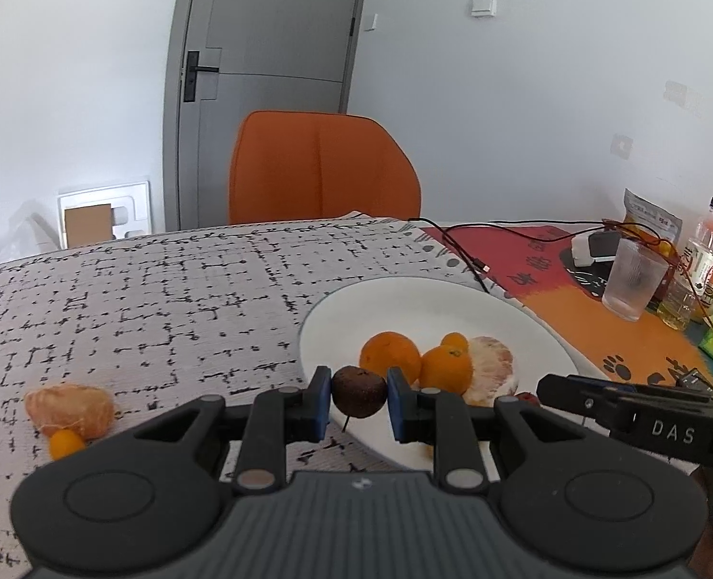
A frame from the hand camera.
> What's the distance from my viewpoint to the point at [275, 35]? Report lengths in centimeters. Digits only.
128.2
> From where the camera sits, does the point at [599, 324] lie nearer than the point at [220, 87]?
yes
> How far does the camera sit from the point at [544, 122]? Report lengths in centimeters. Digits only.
77.1
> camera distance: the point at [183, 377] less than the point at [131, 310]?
yes
